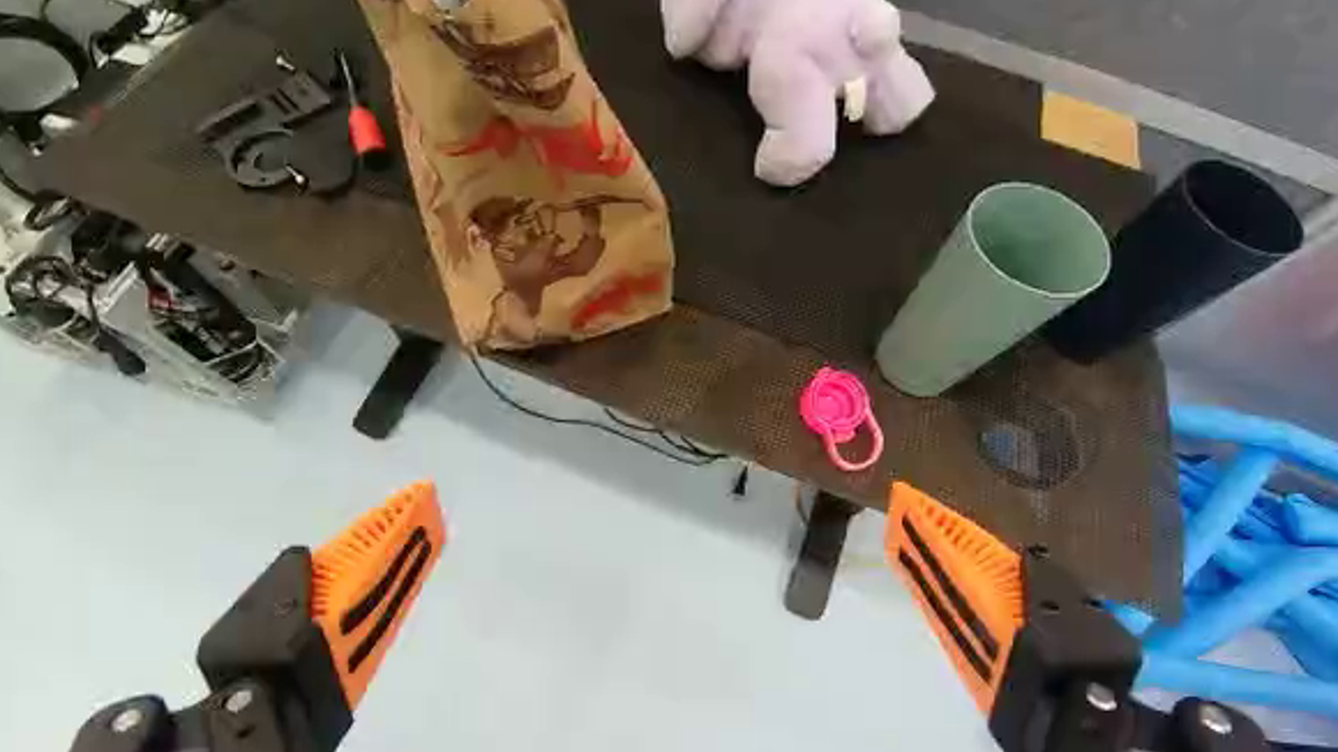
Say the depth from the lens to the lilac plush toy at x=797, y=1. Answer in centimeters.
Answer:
52 centimeters.
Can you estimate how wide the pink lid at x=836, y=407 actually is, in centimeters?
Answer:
5 centimeters.
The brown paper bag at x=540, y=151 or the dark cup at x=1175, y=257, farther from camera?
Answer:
The dark cup.
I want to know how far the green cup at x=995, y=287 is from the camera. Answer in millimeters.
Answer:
346 millimeters.
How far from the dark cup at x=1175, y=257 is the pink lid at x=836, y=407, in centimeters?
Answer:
27 centimeters.
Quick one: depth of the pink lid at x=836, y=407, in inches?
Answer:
18 inches.
